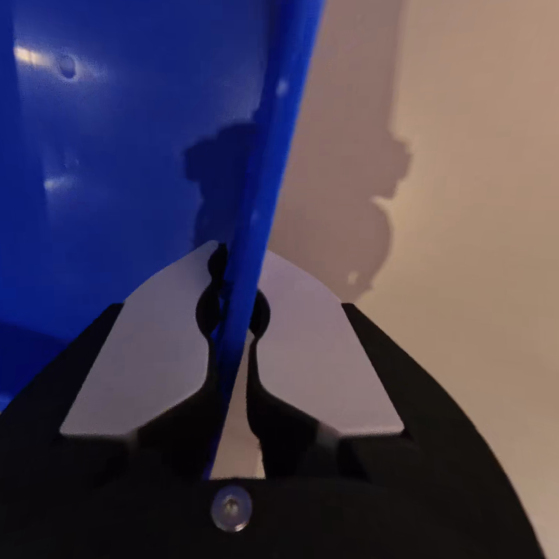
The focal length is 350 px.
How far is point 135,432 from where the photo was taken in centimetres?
6.2

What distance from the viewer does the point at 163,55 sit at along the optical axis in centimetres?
13.6

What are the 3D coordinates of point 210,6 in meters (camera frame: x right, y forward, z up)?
(-0.027, 0.128, 0.106)

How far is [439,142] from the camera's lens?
149 mm

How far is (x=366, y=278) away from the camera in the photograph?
182 mm

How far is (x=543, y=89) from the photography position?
13.6 cm

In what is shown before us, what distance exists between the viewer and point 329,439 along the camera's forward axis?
66mm

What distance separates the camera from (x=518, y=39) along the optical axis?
0.130 meters

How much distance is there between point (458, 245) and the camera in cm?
16.8

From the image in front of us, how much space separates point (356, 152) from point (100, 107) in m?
0.118

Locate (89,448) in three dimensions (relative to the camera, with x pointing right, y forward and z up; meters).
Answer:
(-0.034, 0.059, -0.030)

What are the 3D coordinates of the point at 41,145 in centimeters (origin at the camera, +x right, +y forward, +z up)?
(-11.9, 15.7, 6.7)

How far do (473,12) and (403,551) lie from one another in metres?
0.159

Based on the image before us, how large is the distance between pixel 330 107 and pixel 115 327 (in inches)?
4.81

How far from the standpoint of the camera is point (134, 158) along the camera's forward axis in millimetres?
157
